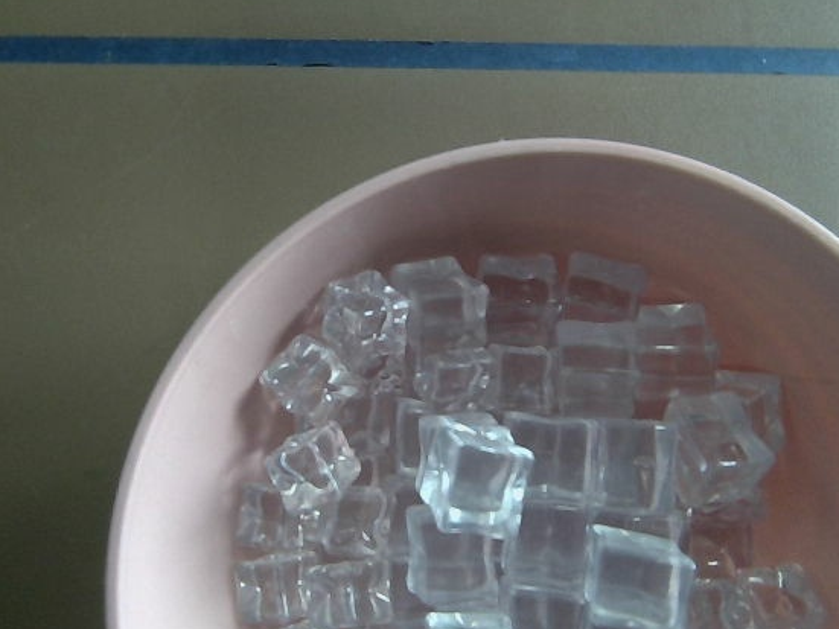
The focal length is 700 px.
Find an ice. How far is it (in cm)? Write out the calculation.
Position in the image: (315, 463)
Endpoints: (276, 486), (351, 449)
Apparent size = √((351 − 276)² + (486 − 449)²) = 84 px
Physical size ≈ 2.4 cm
Distance = focal length × physical size / apparent size = 700 × 2.4 / 84 = 20.0 cm
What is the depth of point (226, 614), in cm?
20.0
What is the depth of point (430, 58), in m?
0.261
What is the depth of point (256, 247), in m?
0.258
